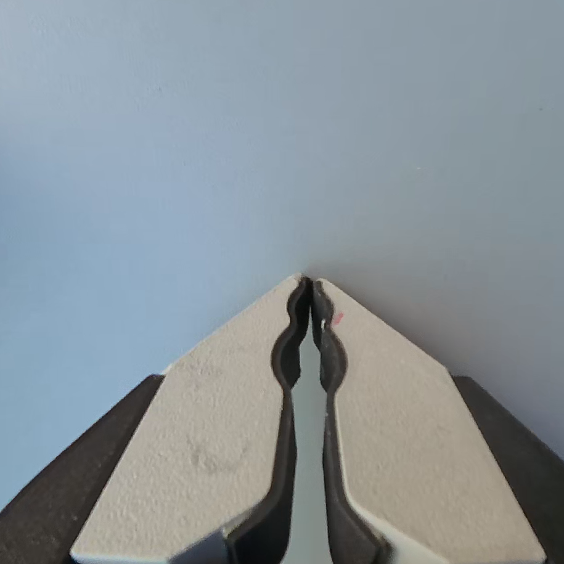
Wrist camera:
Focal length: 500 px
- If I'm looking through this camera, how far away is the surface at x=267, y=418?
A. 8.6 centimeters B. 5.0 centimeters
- A
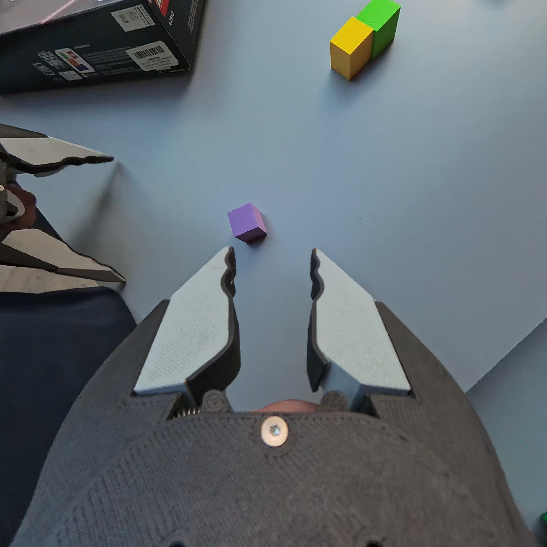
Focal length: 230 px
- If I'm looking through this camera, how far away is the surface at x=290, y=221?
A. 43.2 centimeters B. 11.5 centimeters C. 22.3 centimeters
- C
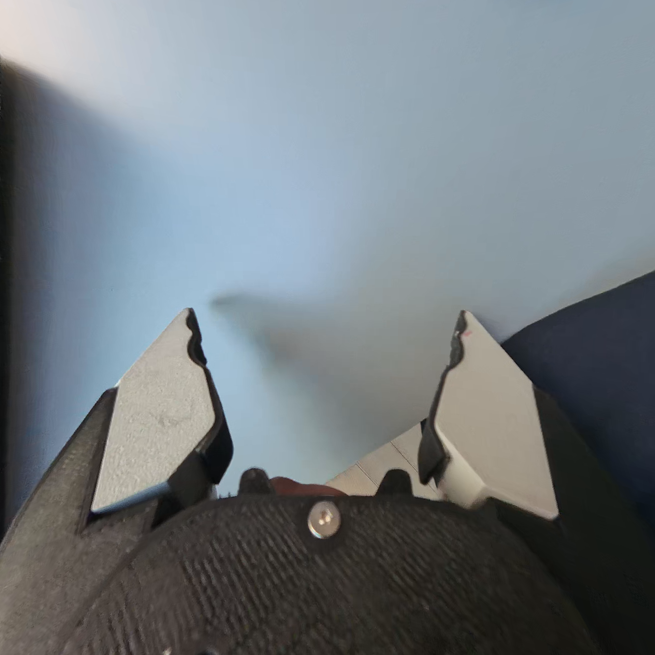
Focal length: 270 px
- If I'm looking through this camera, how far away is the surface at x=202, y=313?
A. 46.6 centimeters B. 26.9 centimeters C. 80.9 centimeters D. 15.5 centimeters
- D
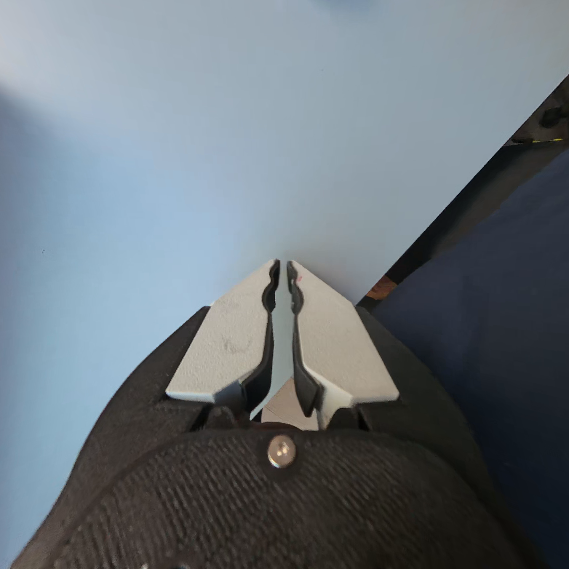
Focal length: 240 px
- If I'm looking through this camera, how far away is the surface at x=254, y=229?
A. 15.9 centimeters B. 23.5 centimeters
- A
